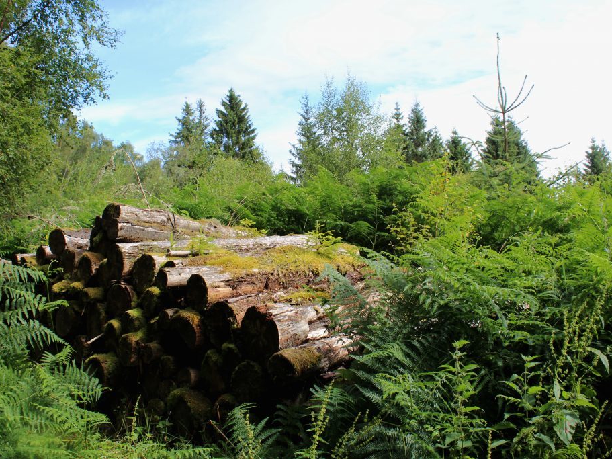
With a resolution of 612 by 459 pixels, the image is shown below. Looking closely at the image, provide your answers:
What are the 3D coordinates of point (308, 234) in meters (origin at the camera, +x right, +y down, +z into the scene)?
(0.02, 0.06, 5.12)

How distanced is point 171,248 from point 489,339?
3.28 meters

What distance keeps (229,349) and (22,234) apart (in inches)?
372

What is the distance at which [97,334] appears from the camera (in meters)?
4.15

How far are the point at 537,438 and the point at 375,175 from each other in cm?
481

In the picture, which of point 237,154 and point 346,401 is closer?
point 346,401

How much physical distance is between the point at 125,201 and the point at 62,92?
40.5ft

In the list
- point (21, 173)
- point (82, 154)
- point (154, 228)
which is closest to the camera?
point (154, 228)

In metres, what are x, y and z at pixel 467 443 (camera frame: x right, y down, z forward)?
(0.59, 0.79, 1.58)

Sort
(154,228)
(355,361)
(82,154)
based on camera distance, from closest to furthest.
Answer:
1. (355,361)
2. (154,228)
3. (82,154)

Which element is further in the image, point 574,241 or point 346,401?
point 574,241

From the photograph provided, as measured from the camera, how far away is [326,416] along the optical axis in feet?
6.93

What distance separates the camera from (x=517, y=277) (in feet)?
7.63

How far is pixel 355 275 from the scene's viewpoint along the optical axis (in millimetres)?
4275

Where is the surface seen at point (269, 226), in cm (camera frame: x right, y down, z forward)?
(-60, -4, 694)

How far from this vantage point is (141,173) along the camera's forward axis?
137ft

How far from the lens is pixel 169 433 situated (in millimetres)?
2993

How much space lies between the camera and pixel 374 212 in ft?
19.9

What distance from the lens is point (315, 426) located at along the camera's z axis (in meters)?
2.01

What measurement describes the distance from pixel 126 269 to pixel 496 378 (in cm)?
342

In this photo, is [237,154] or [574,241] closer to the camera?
[574,241]

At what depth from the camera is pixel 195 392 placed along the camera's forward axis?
306 cm

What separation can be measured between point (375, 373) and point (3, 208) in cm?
1064
